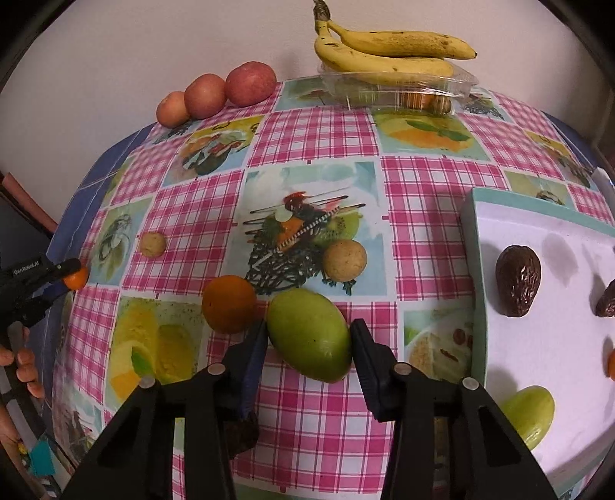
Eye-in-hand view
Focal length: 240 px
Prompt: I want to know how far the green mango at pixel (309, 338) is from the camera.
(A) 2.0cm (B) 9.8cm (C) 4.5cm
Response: B

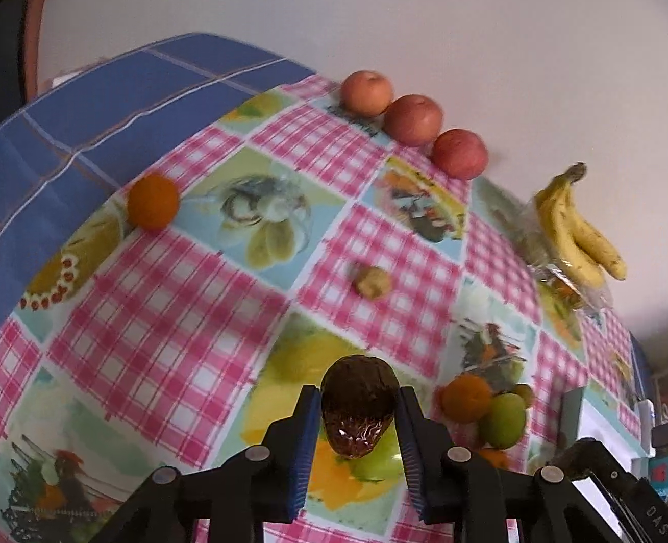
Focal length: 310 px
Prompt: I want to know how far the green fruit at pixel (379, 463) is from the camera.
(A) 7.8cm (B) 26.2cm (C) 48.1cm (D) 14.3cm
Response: D

